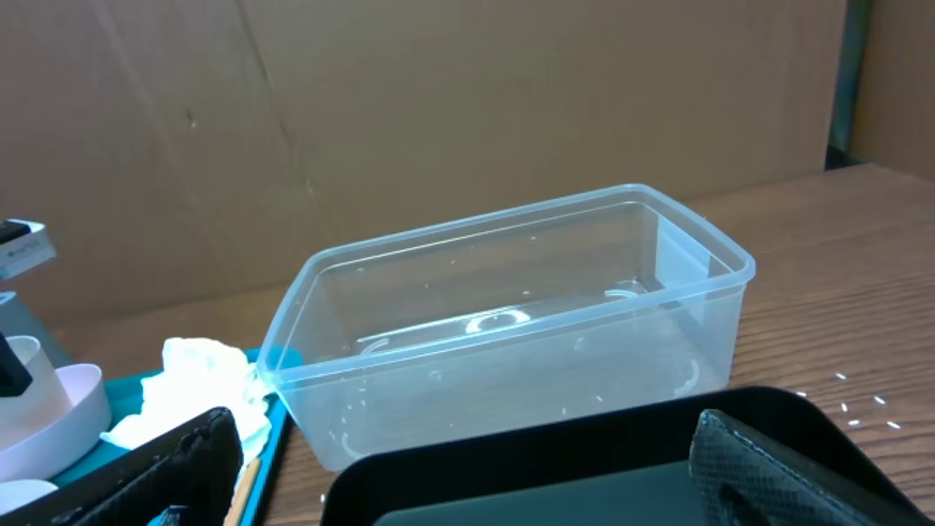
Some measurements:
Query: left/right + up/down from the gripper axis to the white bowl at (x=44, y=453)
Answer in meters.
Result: Left by 0.321 m, down by 0.211 m.
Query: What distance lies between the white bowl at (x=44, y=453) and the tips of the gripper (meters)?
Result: 0.429 m.
